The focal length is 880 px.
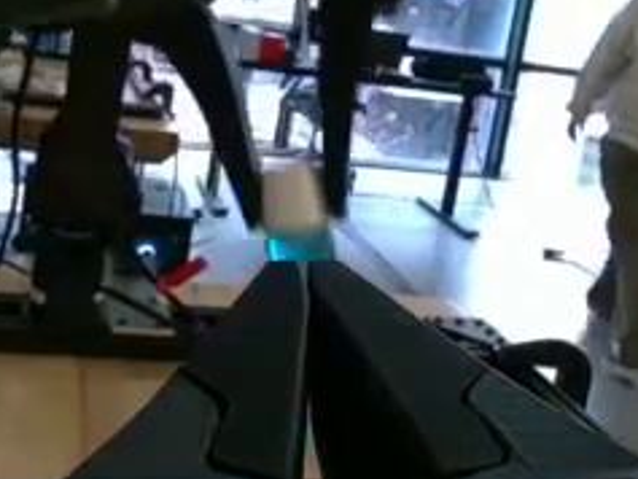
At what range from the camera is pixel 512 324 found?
3267 millimetres

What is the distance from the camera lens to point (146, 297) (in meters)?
0.703

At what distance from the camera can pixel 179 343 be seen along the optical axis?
676mm

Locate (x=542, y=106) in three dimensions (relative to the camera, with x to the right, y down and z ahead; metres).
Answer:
(1.206, -0.734, 4.844)

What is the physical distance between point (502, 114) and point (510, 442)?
4919mm

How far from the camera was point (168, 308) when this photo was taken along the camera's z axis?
27.53 inches

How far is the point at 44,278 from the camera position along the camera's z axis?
663 mm

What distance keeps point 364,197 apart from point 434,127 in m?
0.516

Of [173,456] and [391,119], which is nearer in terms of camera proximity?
[173,456]

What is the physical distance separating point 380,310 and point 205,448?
1.20 inches

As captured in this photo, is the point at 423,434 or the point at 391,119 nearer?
the point at 423,434

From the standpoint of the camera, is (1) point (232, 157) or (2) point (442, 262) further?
(2) point (442, 262)

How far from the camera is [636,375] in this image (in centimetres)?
299.0

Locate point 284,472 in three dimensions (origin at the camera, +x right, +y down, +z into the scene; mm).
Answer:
(-3, 16, 62)

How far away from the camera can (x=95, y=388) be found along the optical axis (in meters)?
0.610

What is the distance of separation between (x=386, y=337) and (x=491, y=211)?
180.65 inches

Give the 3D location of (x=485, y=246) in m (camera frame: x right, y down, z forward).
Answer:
(0.774, 0.023, 4.235)

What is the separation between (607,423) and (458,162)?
2.177 m

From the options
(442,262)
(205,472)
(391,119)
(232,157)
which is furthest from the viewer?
(391,119)

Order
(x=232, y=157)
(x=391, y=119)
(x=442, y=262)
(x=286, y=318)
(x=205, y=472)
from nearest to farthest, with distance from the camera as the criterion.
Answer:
(x=205, y=472)
(x=286, y=318)
(x=232, y=157)
(x=442, y=262)
(x=391, y=119)

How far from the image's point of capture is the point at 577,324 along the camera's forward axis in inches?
133.66

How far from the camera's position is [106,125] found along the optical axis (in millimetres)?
602
